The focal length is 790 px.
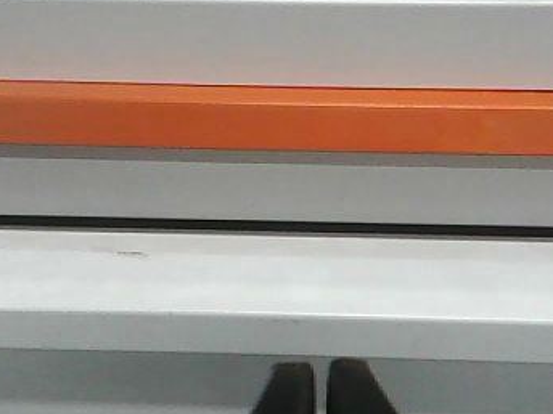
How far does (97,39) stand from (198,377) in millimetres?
155

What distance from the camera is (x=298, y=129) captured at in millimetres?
345

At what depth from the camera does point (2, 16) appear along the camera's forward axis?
13.89 inches

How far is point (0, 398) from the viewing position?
35.9cm

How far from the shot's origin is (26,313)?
33.4cm

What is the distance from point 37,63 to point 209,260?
0.381 feet

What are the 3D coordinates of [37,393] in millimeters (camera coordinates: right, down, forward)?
(-105, 83, 357)

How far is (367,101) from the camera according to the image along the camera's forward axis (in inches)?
13.49

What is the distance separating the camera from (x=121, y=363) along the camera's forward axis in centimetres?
34.9

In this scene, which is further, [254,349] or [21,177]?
[21,177]

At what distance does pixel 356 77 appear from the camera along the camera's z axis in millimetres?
354

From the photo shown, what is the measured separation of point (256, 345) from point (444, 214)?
0.11 m

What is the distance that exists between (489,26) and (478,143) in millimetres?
51

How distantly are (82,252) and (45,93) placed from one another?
0.07 meters

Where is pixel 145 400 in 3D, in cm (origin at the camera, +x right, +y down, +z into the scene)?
(-5.8, 8.6, 35.5)

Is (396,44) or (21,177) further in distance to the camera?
(21,177)

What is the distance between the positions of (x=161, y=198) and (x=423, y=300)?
0.13 m

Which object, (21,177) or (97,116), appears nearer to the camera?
(97,116)

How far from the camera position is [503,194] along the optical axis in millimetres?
367

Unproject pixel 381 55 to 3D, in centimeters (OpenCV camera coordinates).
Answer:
(4.7, -6.7, 35.0)

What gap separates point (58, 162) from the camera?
375 mm
